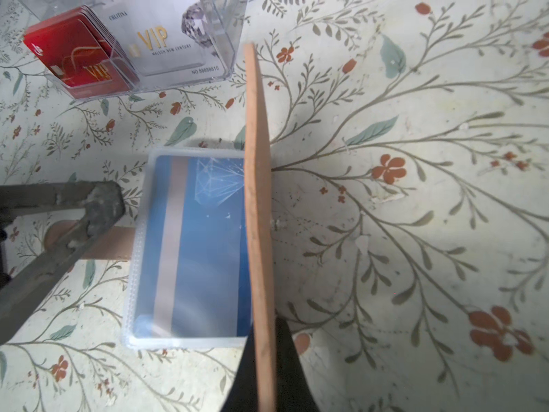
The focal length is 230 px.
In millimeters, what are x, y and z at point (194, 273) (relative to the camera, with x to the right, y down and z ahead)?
(-41, 32, 117)

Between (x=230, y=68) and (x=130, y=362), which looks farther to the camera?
(x=230, y=68)

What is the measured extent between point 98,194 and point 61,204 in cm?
1.5

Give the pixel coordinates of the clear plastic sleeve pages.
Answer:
(143,249)

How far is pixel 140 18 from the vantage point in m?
0.163

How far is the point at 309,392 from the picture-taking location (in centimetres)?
6.2

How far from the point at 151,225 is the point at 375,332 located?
0.401 ft

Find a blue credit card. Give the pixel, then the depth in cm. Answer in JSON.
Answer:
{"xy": [203, 249], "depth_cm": 11.9}

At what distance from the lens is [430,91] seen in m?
0.124

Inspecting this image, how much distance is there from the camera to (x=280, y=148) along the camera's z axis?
14.6cm

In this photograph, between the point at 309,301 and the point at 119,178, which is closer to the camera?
the point at 309,301

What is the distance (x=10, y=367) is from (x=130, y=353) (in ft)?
0.414

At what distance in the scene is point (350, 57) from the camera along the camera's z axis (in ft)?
0.475

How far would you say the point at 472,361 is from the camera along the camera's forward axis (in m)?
0.094

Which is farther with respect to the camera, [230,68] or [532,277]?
[230,68]

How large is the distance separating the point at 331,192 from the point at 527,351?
9.4 centimetres

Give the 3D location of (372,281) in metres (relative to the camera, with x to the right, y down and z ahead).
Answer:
(0.047, 0.034, 0.112)

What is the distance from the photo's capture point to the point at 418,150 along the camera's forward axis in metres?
0.119

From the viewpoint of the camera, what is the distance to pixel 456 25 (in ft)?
0.417
